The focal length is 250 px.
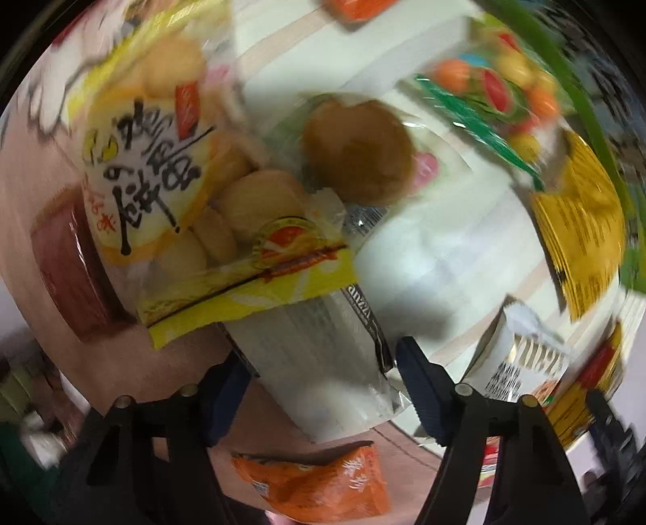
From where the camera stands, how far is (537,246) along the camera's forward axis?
8.5 cm

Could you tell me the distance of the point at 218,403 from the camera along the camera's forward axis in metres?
0.067

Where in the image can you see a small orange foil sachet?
(318, 485)

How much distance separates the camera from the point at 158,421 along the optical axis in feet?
0.180

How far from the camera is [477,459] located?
0.125ft

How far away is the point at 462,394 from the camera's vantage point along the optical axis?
0.064 meters

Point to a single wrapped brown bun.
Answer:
(359, 148)

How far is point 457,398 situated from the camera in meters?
0.063

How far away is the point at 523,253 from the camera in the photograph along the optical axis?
0.086m
